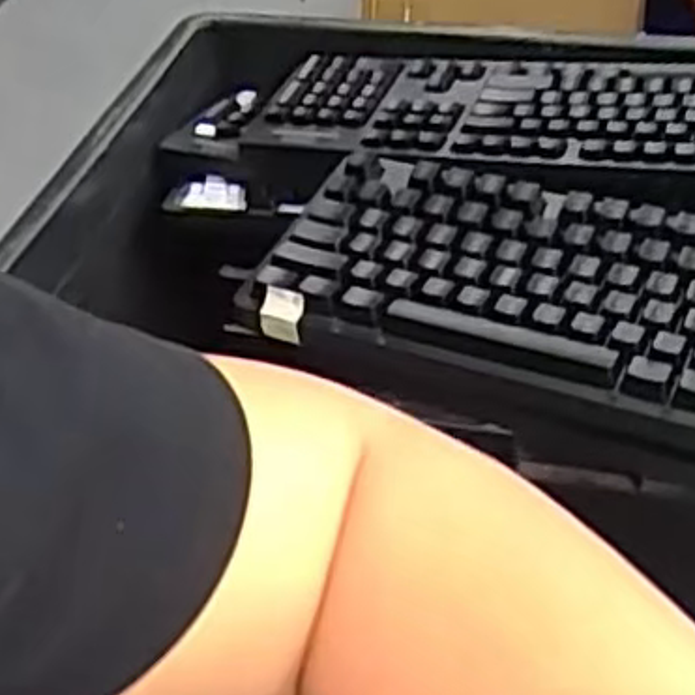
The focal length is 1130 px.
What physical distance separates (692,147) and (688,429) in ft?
0.930

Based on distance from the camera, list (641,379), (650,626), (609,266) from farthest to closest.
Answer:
(609,266) → (641,379) → (650,626)

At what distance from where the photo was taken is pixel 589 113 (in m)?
0.770

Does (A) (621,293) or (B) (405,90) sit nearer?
(A) (621,293)

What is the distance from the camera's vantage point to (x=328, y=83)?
0.862 metres

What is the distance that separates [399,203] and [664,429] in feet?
0.636

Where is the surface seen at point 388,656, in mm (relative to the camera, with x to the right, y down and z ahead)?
(9, 70, 250)

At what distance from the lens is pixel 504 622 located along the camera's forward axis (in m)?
0.246

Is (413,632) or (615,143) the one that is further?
(615,143)

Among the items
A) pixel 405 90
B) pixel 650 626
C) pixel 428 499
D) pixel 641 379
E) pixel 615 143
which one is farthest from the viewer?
pixel 405 90

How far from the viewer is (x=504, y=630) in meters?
0.245

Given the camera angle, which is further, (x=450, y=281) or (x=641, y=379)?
(x=450, y=281)

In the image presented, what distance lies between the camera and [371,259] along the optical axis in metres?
0.569

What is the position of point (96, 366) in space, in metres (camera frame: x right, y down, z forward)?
(-0.052, 0.004, 0.239)

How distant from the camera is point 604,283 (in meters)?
0.536

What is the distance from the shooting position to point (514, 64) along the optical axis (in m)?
0.843

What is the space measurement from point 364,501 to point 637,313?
284mm

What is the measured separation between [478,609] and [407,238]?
34.9 cm

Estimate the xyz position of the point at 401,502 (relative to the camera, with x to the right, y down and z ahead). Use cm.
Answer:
(1.3, 3.7, 27.0)

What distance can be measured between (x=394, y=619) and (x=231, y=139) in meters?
0.639

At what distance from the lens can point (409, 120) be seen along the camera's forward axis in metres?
0.794

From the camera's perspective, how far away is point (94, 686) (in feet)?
0.742

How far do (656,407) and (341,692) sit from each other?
269mm
